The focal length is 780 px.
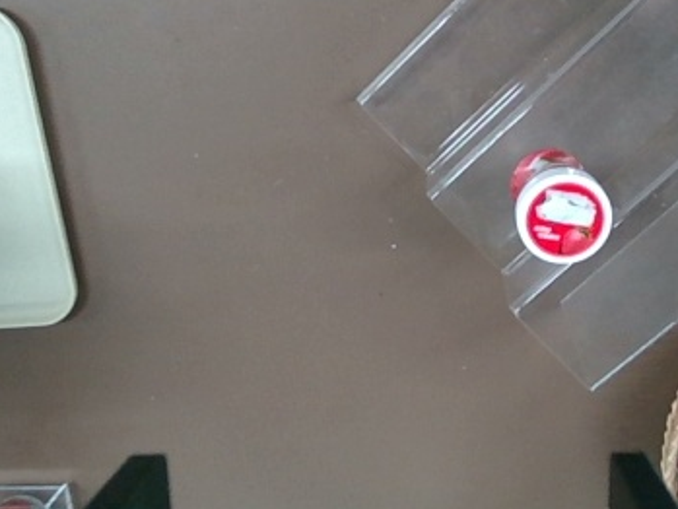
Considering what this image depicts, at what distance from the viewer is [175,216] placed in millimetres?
628

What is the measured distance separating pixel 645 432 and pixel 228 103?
1.429 ft

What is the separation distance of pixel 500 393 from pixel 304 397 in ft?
0.538

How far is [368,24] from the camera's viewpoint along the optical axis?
0.553m

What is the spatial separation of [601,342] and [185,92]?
36.5 centimetres

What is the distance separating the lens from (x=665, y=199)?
55.2cm

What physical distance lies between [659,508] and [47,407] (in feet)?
2.187

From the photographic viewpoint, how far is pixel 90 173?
0.627 metres

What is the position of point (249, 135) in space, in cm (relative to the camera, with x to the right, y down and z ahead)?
(-6.7, -9.1, 59.6)

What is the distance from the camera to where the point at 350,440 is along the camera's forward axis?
67.3 cm

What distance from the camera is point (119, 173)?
2.045ft

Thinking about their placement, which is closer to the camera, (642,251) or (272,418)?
(642,251)

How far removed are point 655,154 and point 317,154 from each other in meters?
0.258

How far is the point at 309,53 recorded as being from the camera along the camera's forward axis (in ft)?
1.862

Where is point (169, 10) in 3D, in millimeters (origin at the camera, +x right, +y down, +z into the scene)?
(-122, -178, 573)

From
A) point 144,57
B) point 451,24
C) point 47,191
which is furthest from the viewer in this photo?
point 47,191

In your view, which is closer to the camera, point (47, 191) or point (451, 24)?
point (451, 24)

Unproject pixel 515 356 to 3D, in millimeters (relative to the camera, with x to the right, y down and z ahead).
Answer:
(144, 84, 625)

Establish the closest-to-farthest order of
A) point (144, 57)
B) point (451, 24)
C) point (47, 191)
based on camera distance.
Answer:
point (451, 24)
point (144, 57)
point (47, 191)

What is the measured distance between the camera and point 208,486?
710 millimetres

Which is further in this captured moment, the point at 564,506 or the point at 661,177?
the point at 564,506

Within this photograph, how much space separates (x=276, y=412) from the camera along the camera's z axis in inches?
26.58

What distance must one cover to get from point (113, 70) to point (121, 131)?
0.150 feet
